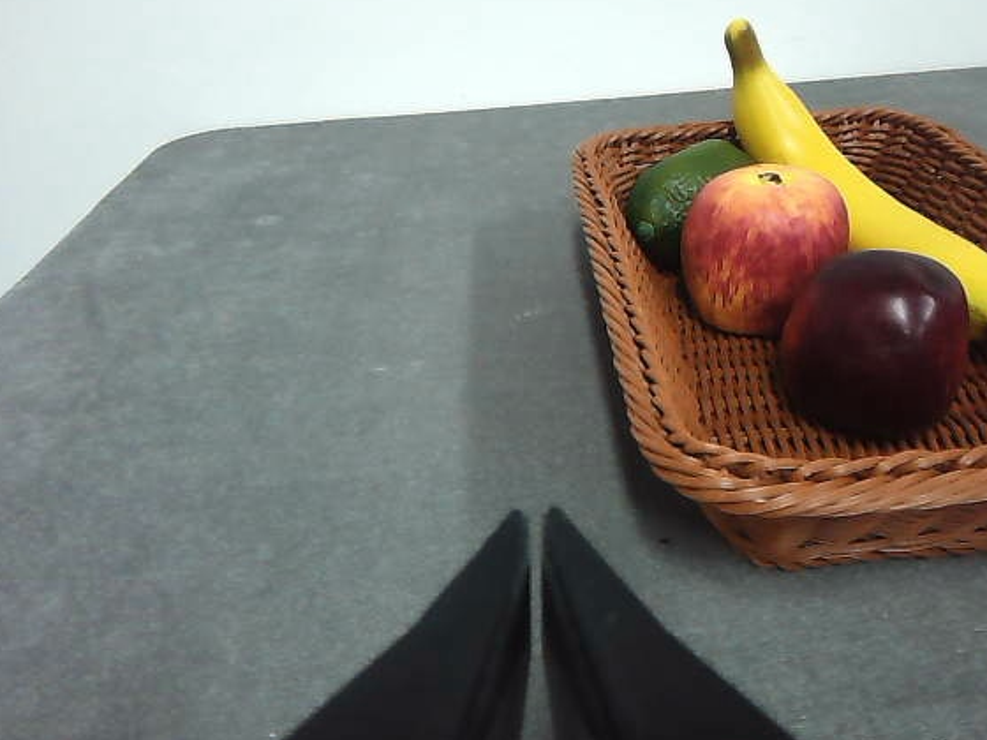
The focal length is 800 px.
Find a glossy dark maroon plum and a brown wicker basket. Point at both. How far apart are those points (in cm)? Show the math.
Glossy dark maroon plum: at (876, 339), depth: about 26.4 cm
Brown wicker basket: at (735, 429), depth: about 30.3 cm
Offset across the image: about 5.0 cm
Depth offset = 30.3 - 26.4 = 3.9 cm
Distance = sqrt(offset across the image^2 + depth offset^2) = sqrt(5.0^2 + 3.9^2) = 6.3 cm
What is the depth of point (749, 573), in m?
0.258
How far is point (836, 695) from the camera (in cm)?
22.2
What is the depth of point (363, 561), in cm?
27.2
